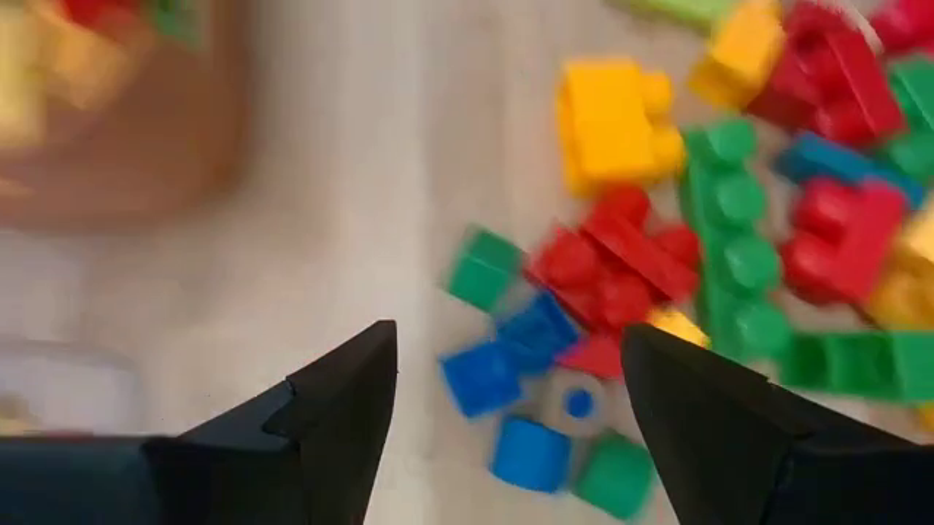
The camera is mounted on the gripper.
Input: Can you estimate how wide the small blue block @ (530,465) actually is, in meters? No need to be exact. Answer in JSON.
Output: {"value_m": 0.03}
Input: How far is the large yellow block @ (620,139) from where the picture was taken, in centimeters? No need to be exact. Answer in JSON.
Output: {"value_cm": 24}
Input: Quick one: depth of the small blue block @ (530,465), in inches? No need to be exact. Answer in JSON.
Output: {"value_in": 9}
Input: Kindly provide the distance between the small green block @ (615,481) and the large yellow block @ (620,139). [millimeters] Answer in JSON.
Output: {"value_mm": 167}
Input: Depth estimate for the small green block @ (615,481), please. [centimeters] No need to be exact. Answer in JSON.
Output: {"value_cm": 22}
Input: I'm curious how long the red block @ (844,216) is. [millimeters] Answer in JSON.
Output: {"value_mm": 66}
